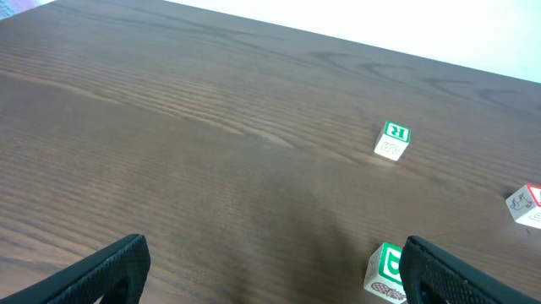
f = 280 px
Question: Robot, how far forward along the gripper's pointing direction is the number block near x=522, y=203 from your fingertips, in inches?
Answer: around 6.3 inches

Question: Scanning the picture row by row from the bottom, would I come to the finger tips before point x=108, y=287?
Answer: no

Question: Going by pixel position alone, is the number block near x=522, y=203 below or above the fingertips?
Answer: above

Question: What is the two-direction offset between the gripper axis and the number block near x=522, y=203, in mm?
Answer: right by 260 millimetres and down by 100 millimetres

